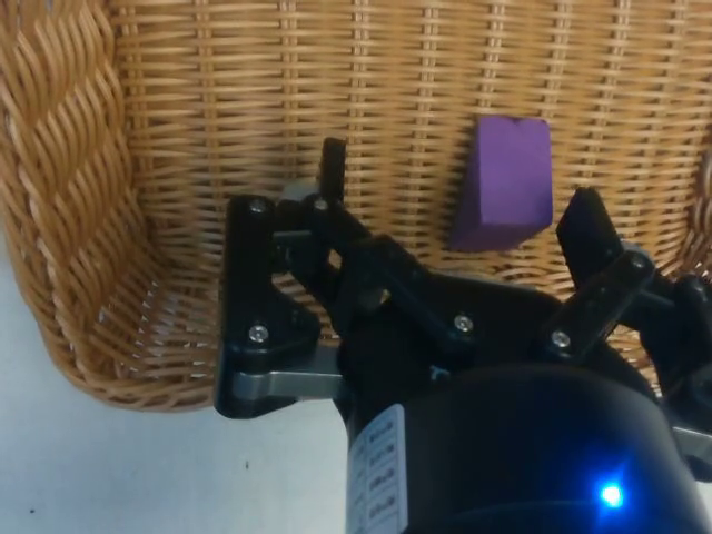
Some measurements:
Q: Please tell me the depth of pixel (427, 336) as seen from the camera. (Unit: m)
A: It's roughly 0.144 meters from the lens.
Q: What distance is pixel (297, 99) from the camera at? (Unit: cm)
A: Somewhere near 24.9 centimeters.
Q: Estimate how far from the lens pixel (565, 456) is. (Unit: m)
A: Close to 0.107 meters.
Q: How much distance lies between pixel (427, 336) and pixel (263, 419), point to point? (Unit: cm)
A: It comes to 21.8 centimeters.
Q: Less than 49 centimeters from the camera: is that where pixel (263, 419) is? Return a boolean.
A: True
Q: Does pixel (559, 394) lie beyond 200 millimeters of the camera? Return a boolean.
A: False
